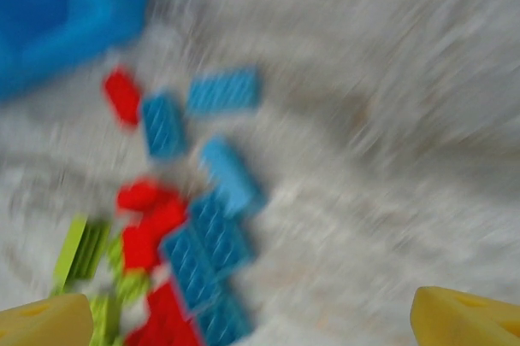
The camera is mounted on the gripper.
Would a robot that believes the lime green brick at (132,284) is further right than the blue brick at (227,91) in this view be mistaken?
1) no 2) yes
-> 2
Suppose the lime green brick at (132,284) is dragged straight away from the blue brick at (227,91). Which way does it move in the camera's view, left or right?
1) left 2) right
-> 1
